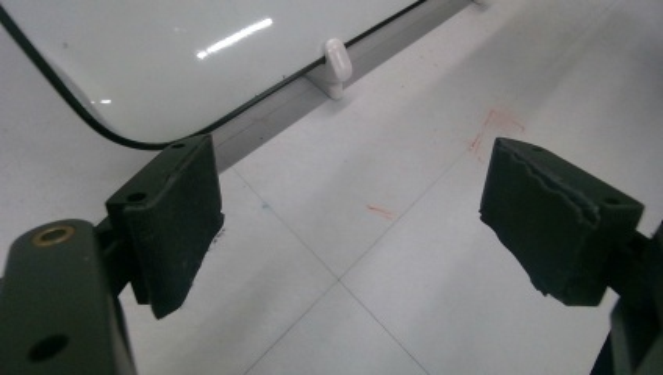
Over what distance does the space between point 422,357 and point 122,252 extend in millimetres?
127

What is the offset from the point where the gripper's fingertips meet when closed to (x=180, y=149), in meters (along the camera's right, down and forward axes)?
(-0.045, -0.006, -0.017)

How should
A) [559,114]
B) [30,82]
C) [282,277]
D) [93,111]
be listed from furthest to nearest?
[559,114] → [30,82] → [282,277] → [93,111]

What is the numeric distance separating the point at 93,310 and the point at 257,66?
0.435 ft

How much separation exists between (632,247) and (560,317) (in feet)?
0.392

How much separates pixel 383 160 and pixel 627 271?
5.16 inches

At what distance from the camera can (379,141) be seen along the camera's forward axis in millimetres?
196

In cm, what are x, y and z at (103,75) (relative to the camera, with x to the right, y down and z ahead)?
(-8.3, -4.1, 12.3)

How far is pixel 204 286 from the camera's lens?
14.5 cm

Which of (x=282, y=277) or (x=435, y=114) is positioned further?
(x=435, y=114)

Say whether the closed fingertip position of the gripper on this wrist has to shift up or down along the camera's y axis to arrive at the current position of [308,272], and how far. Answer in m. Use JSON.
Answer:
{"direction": "down", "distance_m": 0.043}

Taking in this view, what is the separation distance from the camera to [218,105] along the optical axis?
0.497 ft

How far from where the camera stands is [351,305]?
15.1 cm

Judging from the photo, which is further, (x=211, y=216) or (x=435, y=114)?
(x=435, y=114)

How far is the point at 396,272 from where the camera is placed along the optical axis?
0.162m

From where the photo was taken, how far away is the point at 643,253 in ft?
0.218

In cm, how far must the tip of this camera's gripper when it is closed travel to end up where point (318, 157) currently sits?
7.9

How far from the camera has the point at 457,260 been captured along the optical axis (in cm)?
16.9

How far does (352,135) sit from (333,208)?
1.91 inches

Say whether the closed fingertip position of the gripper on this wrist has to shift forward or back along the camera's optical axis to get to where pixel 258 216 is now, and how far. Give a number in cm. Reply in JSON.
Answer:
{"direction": "forward", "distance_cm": 5.6}

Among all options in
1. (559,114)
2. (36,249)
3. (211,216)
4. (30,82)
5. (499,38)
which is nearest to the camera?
(36,249)

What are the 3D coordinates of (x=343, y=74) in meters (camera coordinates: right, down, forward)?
(0.006, -0.062, 0.185)

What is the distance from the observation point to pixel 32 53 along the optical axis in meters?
0.110

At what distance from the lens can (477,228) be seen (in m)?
0.180

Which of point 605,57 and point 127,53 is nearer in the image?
point 127,53

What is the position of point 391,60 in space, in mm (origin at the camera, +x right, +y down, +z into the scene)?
(41, -87, 231)
